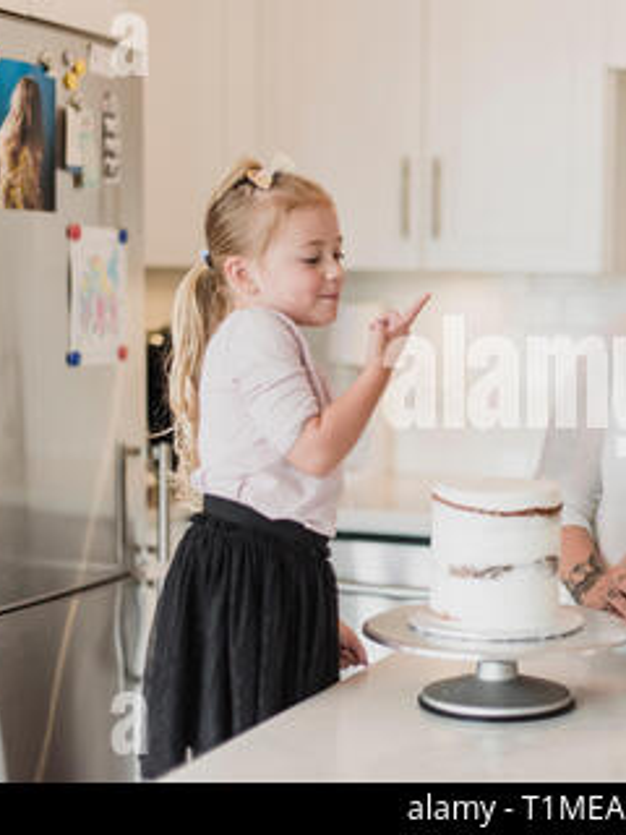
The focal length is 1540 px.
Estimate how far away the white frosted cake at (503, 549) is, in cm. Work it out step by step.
Edges: (499, 480), (499, 635)
True span ≈ 14.3 cm
Span in pixels = 635 - 480 = 155 px
Distance from the camera = focal length * true span / span in pixels = 1540 * 14.3 / 155 = 142.1 cm
